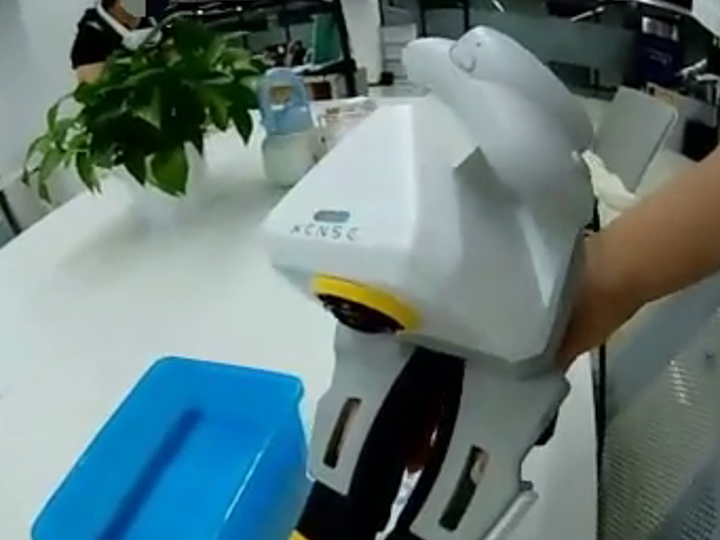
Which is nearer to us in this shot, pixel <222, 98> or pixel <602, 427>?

pixel <602, 427>

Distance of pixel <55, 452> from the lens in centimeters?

approx. 30.4 centimetres

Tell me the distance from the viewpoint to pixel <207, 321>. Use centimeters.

approx. 45.7 centimetres

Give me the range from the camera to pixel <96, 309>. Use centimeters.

approx. 50.7 centimetres

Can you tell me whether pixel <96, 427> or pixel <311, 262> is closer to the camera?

pixel <311, 262>

